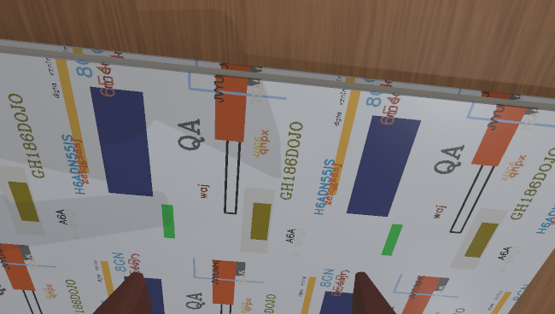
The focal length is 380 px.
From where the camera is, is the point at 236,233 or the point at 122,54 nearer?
the point at 122,54

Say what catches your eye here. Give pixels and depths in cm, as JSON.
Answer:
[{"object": "book", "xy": [242, 195], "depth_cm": 12.1}]

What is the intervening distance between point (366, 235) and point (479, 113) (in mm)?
54

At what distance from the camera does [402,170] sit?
0.115 m

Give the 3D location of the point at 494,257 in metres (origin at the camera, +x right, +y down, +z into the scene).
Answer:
(0.079, 0.036, 0.135)

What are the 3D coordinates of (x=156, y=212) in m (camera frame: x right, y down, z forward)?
(-0.040, 0.018, 0.126)

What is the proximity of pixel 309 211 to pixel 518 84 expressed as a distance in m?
0.074

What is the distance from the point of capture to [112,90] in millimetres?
102

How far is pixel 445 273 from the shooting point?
0.140 meters

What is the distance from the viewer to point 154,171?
116 millimetres

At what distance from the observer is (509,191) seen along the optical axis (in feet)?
0.389

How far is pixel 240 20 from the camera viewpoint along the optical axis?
0.101 m

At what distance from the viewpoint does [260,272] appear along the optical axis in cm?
14.2

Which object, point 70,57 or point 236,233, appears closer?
point 70,57

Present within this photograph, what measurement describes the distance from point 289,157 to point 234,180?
0.063 ft

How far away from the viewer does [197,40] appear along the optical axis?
10.4 centimetres

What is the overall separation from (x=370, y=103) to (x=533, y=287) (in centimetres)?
12.4
